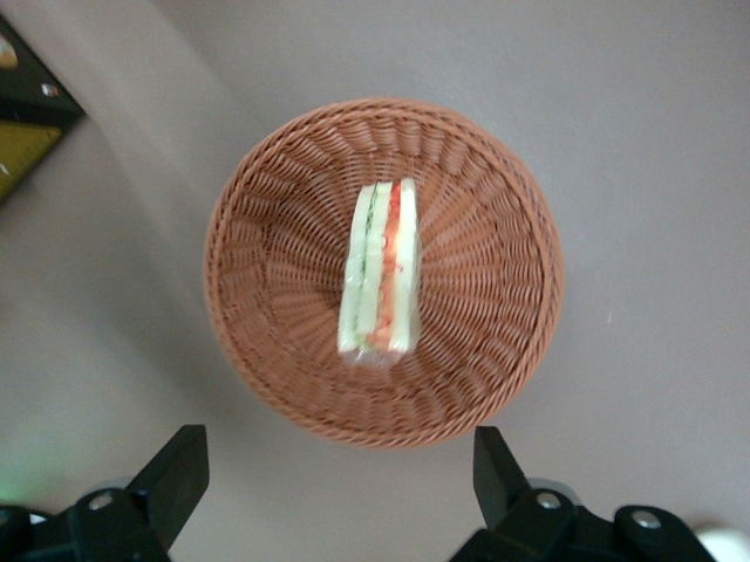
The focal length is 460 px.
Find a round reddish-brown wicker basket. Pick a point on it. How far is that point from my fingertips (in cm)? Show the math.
Where the fingertips would meet: at (344, 432), depth ≈ 16.3 cm
Round reddish-brown wicker basket: at (490, 295), depth ≈ 40.1 cm
Ahead = object depth - fingertip depth = 40.1 - 16.3 = 23.8 cm
Right of the fingertips ≈ 11.1 cm
Down from the fingertips ≈ -4.5 cm
Distance = √(ahead² + right² + down²) = √(23.8² + 11.1² + (-4.5)²) = 26.6 cm
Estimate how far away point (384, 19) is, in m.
0.370
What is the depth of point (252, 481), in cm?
48.9
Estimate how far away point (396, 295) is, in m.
0.314
